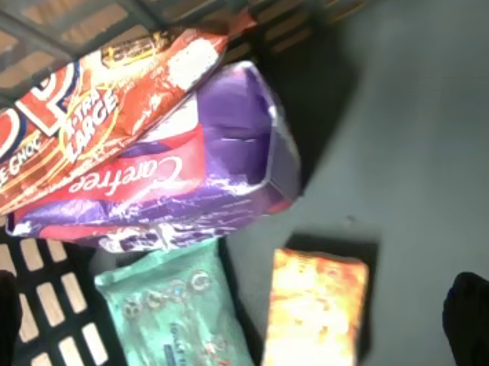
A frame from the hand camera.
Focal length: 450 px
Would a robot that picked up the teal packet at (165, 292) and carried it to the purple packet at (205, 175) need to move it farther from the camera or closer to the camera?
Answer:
closer
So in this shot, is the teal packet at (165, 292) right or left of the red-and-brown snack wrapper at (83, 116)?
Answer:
right
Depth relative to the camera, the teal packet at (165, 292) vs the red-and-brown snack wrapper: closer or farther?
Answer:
farther
